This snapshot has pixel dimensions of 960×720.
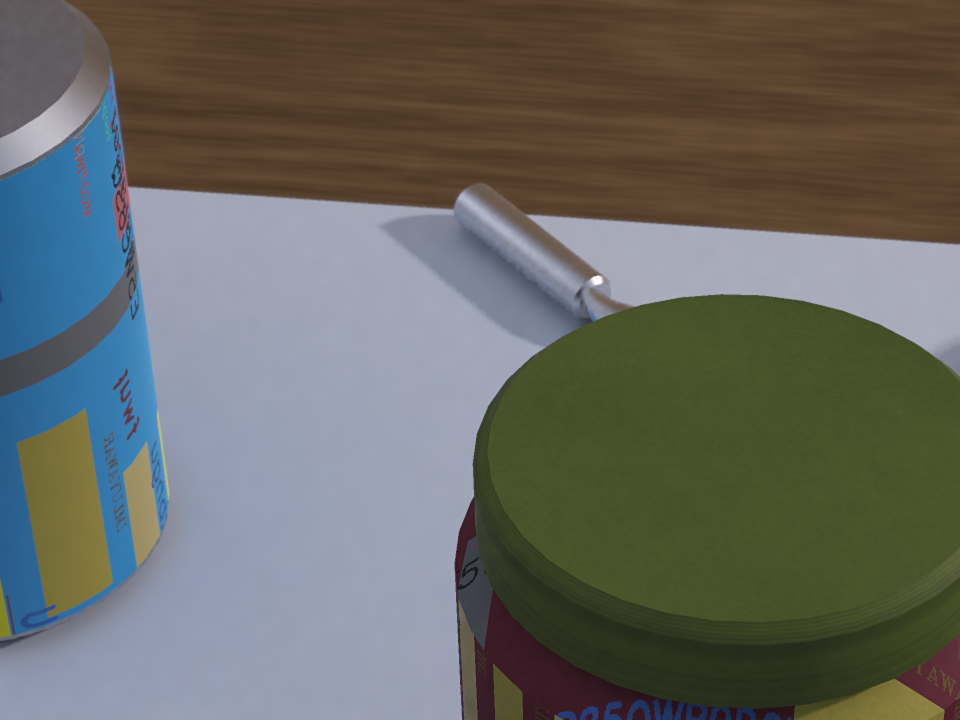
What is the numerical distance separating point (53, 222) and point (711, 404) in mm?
148

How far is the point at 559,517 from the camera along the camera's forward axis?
0.344 metres

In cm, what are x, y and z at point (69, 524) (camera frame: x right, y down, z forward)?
(-7.6, 3.1, 49.9)

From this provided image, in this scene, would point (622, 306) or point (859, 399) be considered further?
point (622, 306)

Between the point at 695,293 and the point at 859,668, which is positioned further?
the point at 695,293

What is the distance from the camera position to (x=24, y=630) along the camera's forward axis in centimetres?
50.8

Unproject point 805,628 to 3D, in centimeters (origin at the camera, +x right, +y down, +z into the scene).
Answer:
(4.0, 3.3, 32.8)

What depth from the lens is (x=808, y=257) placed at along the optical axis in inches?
23.71

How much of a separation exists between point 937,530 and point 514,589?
0.054m

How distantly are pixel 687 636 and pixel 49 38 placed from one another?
0.654 ft

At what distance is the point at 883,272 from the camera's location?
23.50 inches

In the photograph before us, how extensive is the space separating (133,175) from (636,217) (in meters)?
0.169

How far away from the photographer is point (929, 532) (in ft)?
1.116

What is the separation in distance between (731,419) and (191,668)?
0.587ft

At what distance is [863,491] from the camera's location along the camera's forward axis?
1.137 ft

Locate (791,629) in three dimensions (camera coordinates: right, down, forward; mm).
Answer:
(38, 33, 328)

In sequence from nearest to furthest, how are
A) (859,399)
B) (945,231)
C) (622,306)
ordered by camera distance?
(859,399), (622,306), (945,231)

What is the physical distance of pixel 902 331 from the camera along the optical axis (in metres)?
0.580

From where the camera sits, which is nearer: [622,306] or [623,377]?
[623,377]

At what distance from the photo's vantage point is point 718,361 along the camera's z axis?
36.9 centimetres

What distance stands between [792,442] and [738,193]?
0.516 metres

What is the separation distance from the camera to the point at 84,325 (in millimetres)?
479

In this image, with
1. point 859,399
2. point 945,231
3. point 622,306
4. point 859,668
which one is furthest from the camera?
point 945,231
